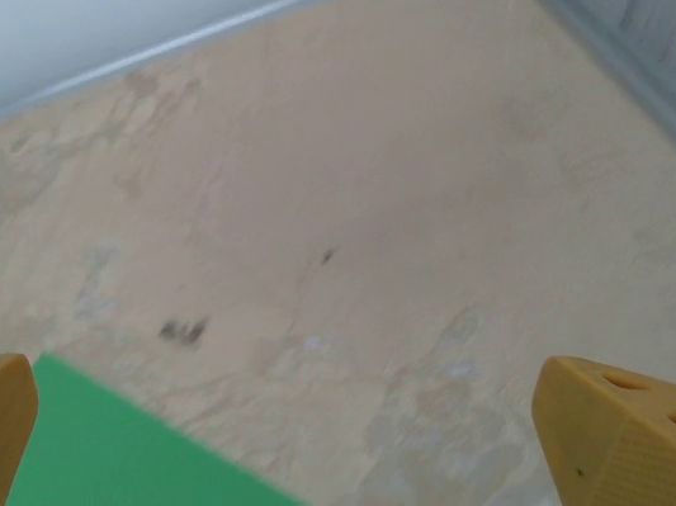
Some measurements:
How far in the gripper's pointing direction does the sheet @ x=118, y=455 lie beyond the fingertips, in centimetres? 11.2
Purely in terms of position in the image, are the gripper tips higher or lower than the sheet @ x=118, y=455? higher
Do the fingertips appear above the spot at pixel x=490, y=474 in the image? yes
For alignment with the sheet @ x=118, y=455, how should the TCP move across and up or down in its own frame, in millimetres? 92 to the left, 180 down
